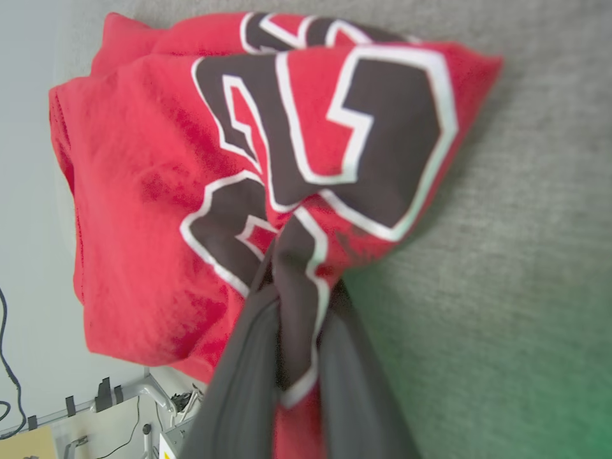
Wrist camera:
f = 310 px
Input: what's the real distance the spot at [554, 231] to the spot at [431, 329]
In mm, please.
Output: 38 mm.
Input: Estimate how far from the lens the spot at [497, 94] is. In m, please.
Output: 0.066 m.
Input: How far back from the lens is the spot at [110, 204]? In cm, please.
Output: 13.1 cm.
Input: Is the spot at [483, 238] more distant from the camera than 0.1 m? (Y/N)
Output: N.
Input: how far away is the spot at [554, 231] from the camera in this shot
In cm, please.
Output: 6.3 cm.
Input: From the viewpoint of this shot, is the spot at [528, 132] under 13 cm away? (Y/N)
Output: Y.
